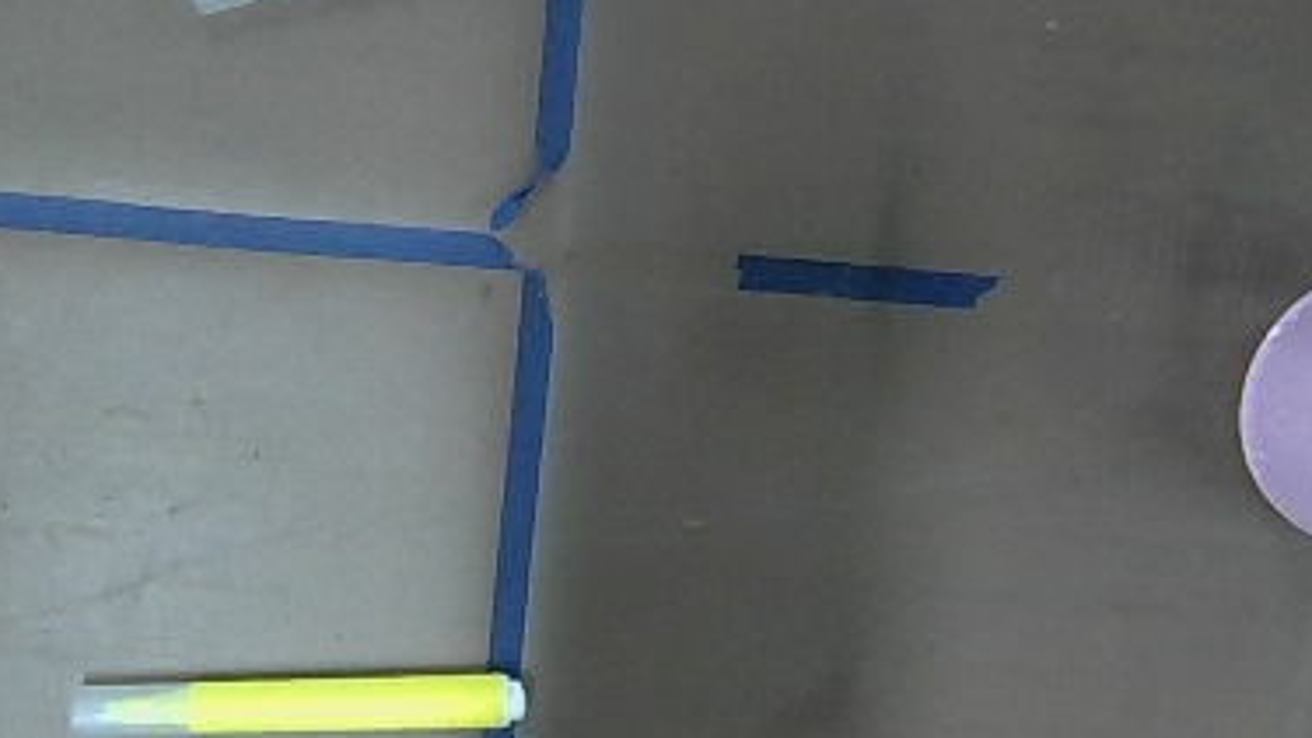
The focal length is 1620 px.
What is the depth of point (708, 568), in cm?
47.8
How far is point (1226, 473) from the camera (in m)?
0.47
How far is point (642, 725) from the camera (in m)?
0.49
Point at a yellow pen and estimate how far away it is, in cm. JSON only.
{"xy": [421, 697], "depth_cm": 47.5}
